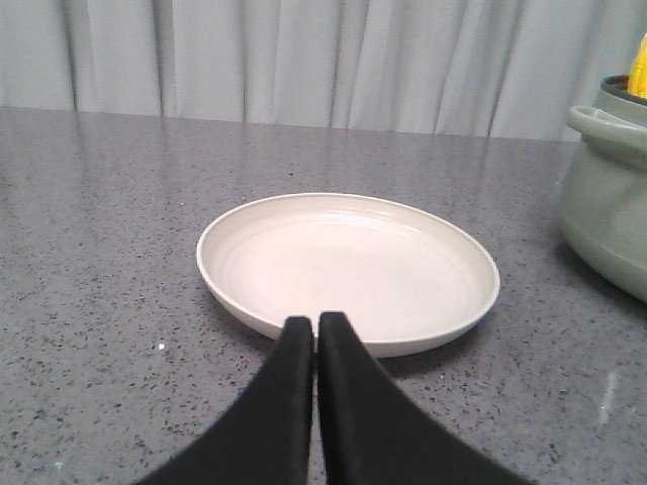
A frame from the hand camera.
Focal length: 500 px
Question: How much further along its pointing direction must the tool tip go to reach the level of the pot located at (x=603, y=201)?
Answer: About 8.6in along the axis.

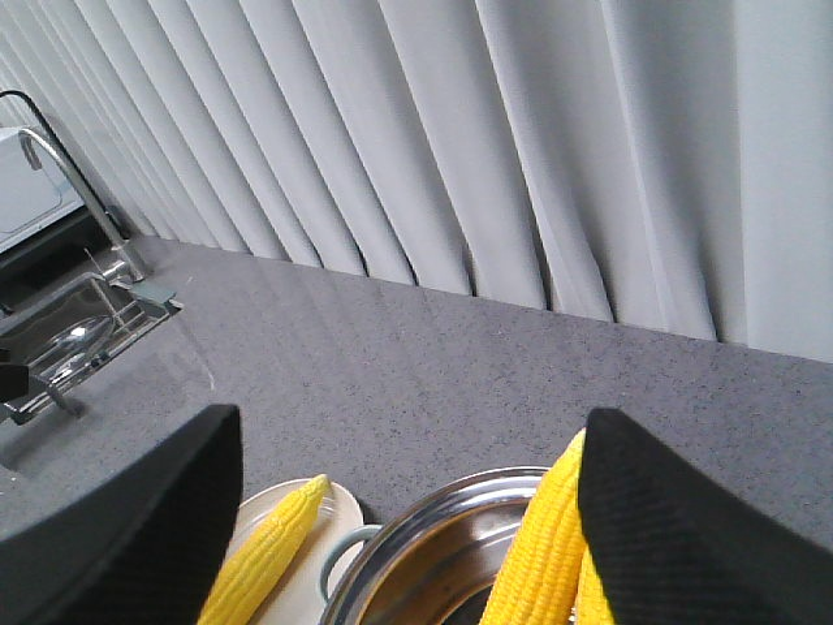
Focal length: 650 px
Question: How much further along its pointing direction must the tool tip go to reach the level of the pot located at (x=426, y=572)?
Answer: About 9.9in along the axis.

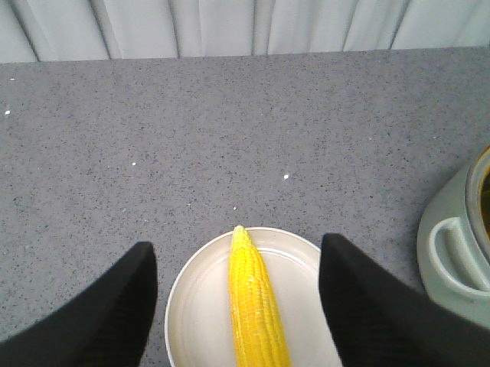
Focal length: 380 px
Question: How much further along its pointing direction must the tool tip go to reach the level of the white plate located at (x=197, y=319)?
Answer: About 8.5in along the axis.

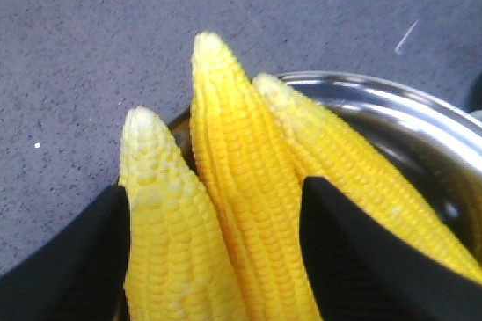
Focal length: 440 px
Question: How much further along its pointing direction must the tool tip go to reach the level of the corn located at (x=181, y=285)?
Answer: About 1.2in along the axis.

